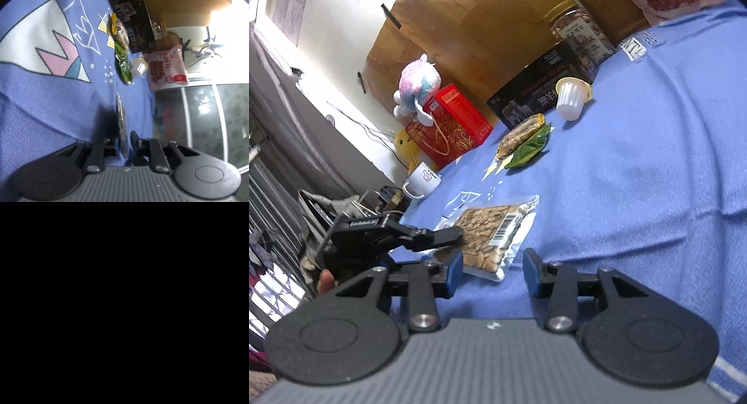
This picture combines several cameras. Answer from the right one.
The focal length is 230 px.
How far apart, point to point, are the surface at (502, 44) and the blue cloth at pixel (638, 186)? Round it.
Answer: 57 centimeters
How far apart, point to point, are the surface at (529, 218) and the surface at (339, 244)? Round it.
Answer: 20 centimeters
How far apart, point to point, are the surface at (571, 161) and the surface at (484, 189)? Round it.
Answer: 16 centimeters
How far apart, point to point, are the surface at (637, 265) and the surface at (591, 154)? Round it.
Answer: 11 centimeters
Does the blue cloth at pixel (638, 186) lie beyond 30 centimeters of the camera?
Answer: no
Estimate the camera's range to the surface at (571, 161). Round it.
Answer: 20 centimeters
